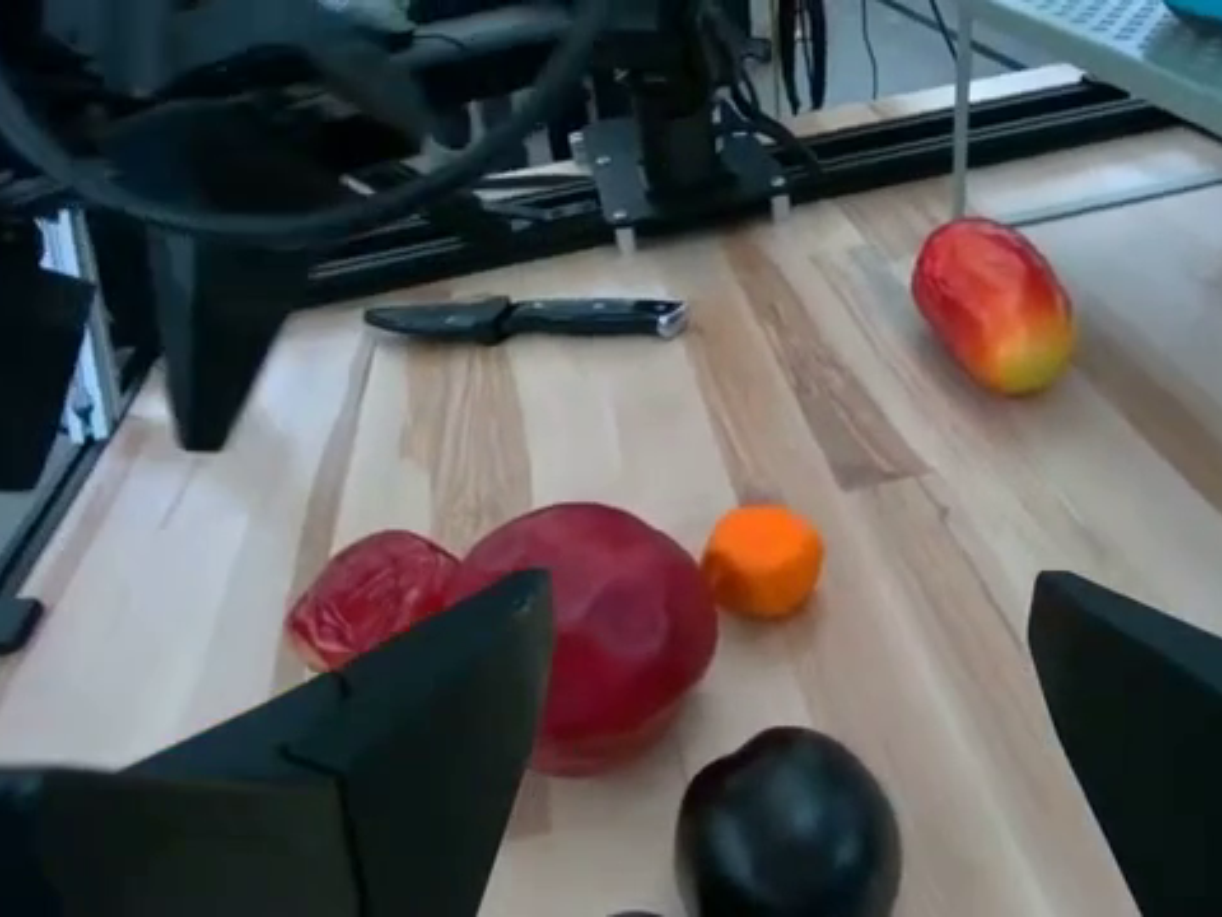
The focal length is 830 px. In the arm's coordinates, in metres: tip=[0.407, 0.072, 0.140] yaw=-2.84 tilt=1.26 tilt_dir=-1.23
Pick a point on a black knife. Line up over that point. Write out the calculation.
Black knife: pixel (525, 317)
Going straight down, the gripper lands: below the picture
Error right in the picture ≈ -0.142 m
Error up in the picture ≈ 0.354 m
Picture right, in the arm's axes = (cos(yaw), sin(yaw)) = (cos(-2.84), sin(-2.84)) = (-0.955, -0.297)
Picture up, in the arm's axes = (-sin(yaw), cos(yaw)) = (0.297, -0.955)
Move = error right × picture right + error up × picture up = -0.142 × (-0.955, -0.297) + 0.354 × (0.297, -0.955) = (0.241, -0.296) m
Target = tip + move = (0.407, 0.072) + (0.241, -0.296) = (0.648, -0.224) m
Length of the move = √(0.241² + (-0.296)²) = 0.382 m
Lined up before moving (within 0.02 m)? 0.382 ≥ 0.02, so no
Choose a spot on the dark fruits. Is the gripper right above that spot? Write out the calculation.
Dark fruits: pixel (785, 821)
Going straight down, the gripper lands: below the picture
Error right in the picture ≈ -0.010 m
Error up in the picture ≈ 0.028 m
Picture right, in the arm's axes = (cos(yaw), sin(yaw)) = (cos(-2.84), sin(-2.84)) = (-0.955, -0.297)
Picture up, in the arm's axes = (-sin(yaw), cos(yaw)) = (0.297, -0.955)
Move = error right × picture right + error up × picture up = -0.010 × (-0.955, -0.297) + 0.028 × (0.297, -0.955) = (0.018, -0.024) m
Target = tip + move = (0.407, 0.072) + (0.018, -0.024) = (0.425, 0.048) m
Length of the move = √(0.018² + (-0.024)²) = 0.030 m
Lined up (within 0.02 m)? 0.030 ≥ 0.02, so no
